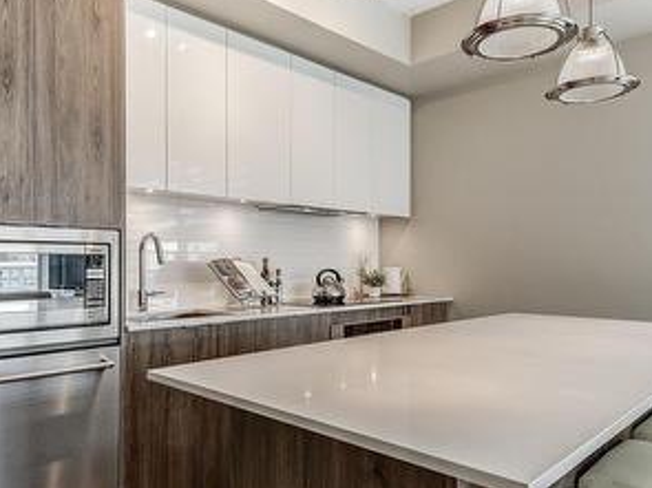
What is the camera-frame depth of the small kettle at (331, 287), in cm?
350.0
